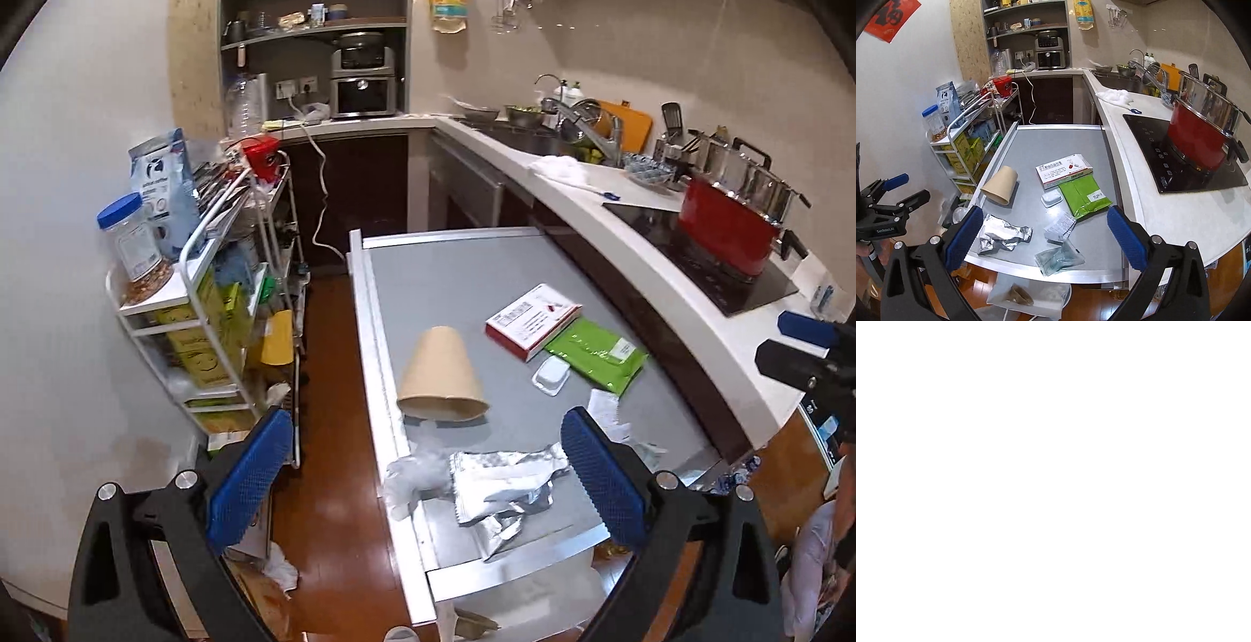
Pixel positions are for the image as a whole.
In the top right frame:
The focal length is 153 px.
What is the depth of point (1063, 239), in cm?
28.5
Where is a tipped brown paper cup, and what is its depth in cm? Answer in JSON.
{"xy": [1001, 185], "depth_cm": 34.9}
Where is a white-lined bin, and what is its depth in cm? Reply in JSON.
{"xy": [1029, 294], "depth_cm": 47.2}
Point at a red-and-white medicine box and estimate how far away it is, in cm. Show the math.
Position in the image: (1065, 169)
Edge pixels: (1039, 178), (1087, 162)
Span in the image = √((1087 − 1039)² + (178 − 162)²) = 51 px
Actual span ≈ 14.1 cm
Distance = focal length × actual span / span in the image = 153 × 14.1 / 51 = 42.3 cm
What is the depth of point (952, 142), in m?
0.59
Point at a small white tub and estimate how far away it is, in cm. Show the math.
Position in the image: (1051, 198)
Edge pixels: (1042, 203), (1062, 193)
Span in the image = √((1062 − 1042)² + (203 − 193)²) = 22 px
Actual span ≈ 5.2 cm
Distance = focal length × actual span / span in the image = 153 × 5.2 / 22 = 36.2 cm
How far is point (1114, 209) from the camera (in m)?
0.10
